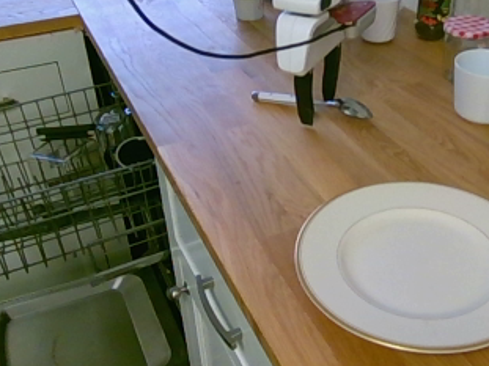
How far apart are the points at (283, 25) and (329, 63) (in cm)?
16.6
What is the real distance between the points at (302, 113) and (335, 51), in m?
0.112
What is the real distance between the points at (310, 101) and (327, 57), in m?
0.099
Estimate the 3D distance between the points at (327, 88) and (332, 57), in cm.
5.4
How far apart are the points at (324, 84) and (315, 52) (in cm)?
13.3
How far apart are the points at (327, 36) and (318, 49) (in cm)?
3.3
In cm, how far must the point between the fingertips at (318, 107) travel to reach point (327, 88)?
4.2
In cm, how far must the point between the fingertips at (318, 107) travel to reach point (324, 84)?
4.6
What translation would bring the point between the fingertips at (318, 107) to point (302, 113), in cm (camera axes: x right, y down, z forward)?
-2.2, 1.3, -4.4
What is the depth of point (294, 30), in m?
0.760
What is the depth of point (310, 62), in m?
0.801
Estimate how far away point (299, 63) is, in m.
0.774
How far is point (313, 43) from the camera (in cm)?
79.7
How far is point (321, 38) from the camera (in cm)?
81.9
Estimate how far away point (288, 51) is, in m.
0.772
